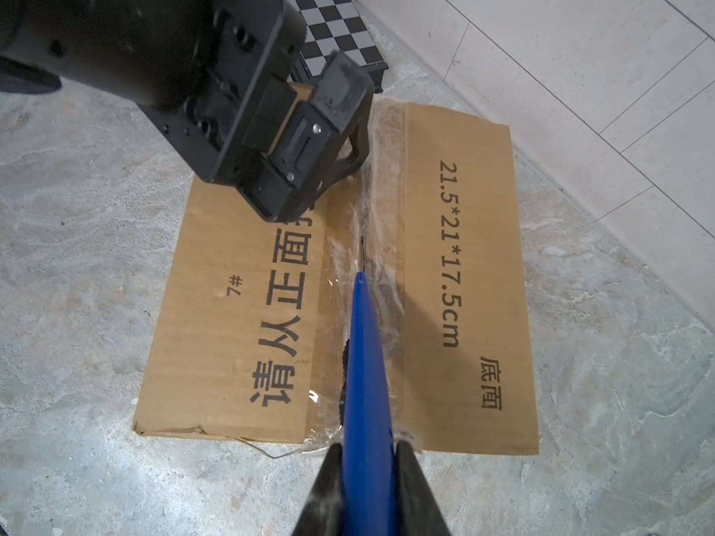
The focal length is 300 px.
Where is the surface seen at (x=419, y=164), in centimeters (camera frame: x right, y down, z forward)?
(4.2, -6.5, 20.8)

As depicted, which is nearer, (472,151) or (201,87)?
(201,87)

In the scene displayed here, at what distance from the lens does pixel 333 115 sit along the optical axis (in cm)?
12.8

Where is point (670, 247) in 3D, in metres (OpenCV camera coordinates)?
(0.456, -0.028, 0.433)

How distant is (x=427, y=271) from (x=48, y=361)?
1.237ft

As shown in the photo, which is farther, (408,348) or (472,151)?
(472,151)

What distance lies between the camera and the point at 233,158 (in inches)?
4.81

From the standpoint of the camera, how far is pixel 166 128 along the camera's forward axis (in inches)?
5.08

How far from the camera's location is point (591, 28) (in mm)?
369

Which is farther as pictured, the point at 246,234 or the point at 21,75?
the point at 246,234

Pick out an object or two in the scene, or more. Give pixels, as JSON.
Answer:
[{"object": "clear tape", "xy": [368, 223]}]

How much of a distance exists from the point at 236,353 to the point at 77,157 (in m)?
0.388

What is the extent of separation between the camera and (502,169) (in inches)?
8.66

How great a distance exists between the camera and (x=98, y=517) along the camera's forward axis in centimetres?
26.2

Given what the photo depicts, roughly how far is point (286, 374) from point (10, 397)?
329 millimetres

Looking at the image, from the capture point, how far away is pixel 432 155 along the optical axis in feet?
0.696

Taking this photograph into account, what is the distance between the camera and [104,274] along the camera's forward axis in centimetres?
33.3

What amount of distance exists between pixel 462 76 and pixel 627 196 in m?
0.302
